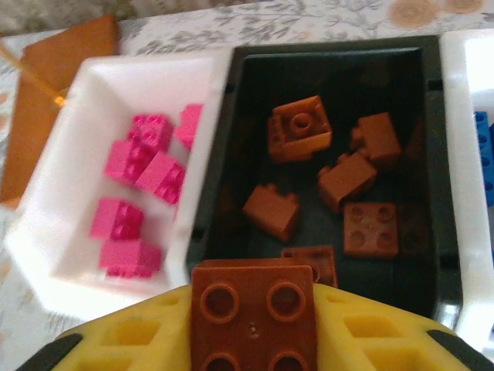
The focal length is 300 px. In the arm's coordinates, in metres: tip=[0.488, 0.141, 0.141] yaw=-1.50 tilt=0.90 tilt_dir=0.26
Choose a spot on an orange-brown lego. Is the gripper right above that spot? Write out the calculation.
Orange-brown lego: at (254, 318)
Spot straight below the gripper: (253, 300)
Error right in the image ≈ 0.004 m
Error up in the image ≈ -0.005 m
Image right, in the arm's axes = (cos(yaw), sin(yaw)) = (cos(-1.50), sin(-1.50)) = (0.071, -0.997)
Image up, in the arm's axes = (-sin(yaw), cos(yaw)) = (0.997, 0.071)
Move = error right × image right + error up × image up = 0.004 × (0.071, -0.997) + (-0.005) × (0.997, 0.071) = (-0.005, -0.004) m
Target = tip + move = (0.488, 0.141) + (-0.005, -0.004) = (0.483, 0.137) m
Distance to move = √((-0.005)² + (-0.004)²) = 0.006 m
Lined up (within 0.02 m)? 0.006 < 0.02, so yes
